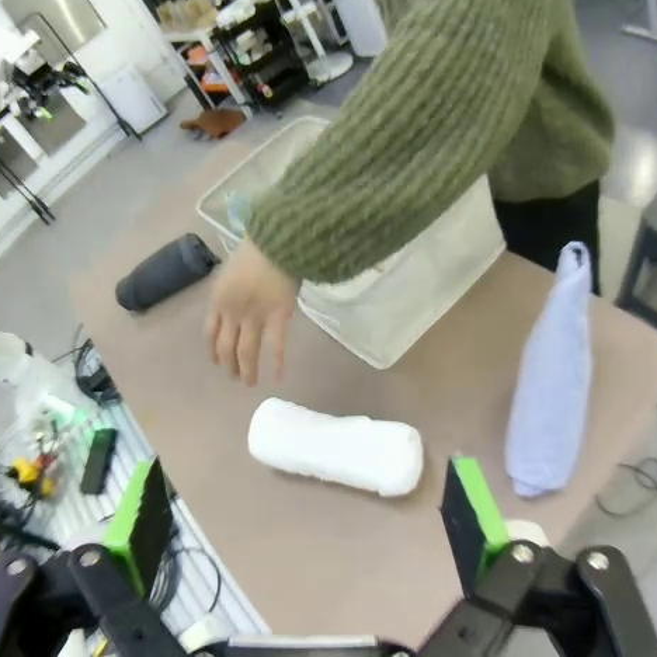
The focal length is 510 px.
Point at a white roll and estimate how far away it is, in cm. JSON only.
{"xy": [358, 452], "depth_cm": 55.6}
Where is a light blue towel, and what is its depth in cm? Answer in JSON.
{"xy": [549, 414], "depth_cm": 47.7}
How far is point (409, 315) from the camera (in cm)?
65.1
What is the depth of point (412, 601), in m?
0.50
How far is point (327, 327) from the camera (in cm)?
74.8
